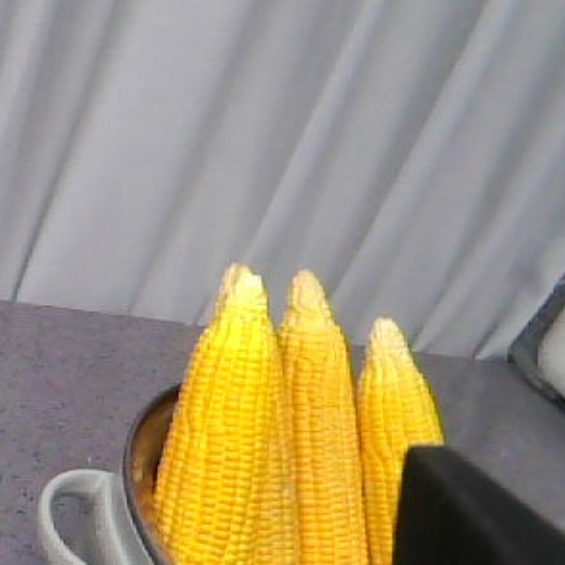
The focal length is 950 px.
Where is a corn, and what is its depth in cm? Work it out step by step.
Position in the image: (327, 473)
Opposite edges: (291, 449), (358, 443)
Size in pixels = sqrt((358 - 291)**2 + (449 - 443)**2) = 67 px
Actual size ~ 3.6 cm
Distance from the camera = focal length * actual size / size in pixels = 950 * 3.6 / 67 = 51.0 cm
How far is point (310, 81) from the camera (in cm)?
79.0
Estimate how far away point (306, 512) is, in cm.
48.3
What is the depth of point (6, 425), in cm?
65.2
